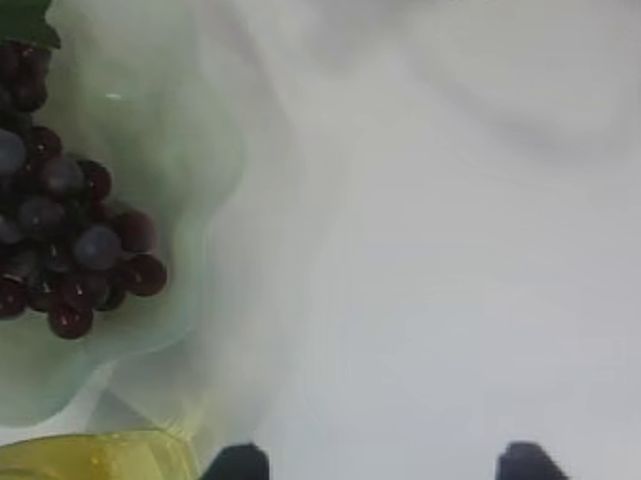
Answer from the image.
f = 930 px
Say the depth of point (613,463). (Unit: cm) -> approximately 41.8 centimeters
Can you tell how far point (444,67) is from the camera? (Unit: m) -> approximately 0.463 meters
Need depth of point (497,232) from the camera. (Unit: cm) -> approximately 44.4 centimeters
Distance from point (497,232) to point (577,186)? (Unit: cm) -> approximately 4.5 centimeters
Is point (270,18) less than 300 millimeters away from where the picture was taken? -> no
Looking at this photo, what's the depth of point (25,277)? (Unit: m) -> approximately 0.396 meters
